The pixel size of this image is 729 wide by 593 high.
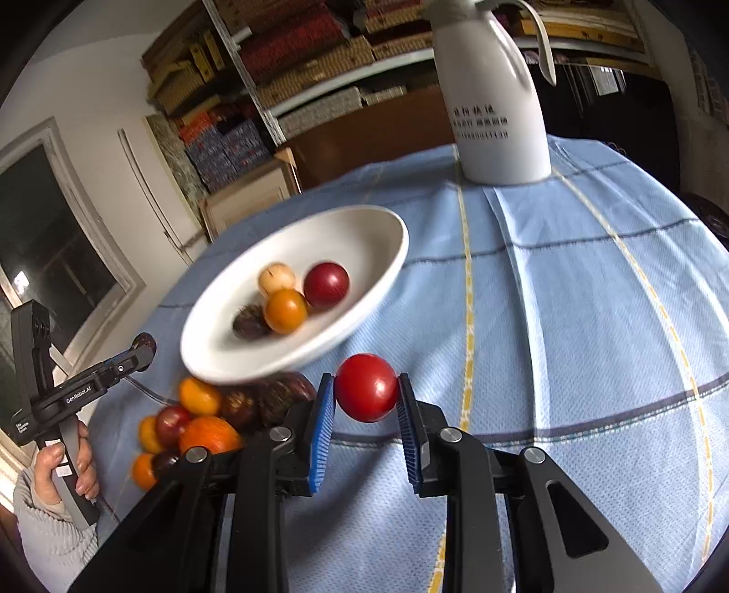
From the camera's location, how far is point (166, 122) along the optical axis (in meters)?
1.038

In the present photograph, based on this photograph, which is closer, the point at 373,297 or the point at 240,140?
the point at 373,297

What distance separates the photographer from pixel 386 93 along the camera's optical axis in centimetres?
90.9

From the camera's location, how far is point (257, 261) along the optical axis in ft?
1.164

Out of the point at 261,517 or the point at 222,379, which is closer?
the point at 261,517

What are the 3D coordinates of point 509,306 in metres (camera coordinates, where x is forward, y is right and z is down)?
(0.179, 0.100, -0.003)

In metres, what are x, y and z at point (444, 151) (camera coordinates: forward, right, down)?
(0.499, 0.162, -0.329)

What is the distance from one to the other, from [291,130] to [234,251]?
2.990ft

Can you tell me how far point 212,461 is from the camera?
6.3 cm

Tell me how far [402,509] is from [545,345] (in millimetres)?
124

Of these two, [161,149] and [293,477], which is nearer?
[293,477]

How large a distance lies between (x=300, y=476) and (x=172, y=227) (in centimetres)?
162.2

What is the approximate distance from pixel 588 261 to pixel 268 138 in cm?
143.2

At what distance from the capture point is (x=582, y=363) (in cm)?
12.6

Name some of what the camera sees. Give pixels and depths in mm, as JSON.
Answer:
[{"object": "blue checked cloth", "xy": [569, 319], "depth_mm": 149}, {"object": "plate", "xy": [346, 227], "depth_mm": 330}, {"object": "tall white thermos jug", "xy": [494, 100], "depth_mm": 241}, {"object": "pale yellow fruit", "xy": [276, 277], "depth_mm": 266}, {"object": "dark fruit", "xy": [249, 321], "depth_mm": 234}, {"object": "orange fruit", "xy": [285, 311], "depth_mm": 219}]

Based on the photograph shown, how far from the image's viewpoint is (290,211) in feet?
1.824

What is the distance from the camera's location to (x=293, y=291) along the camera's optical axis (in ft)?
0.743

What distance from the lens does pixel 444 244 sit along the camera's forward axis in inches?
10.37
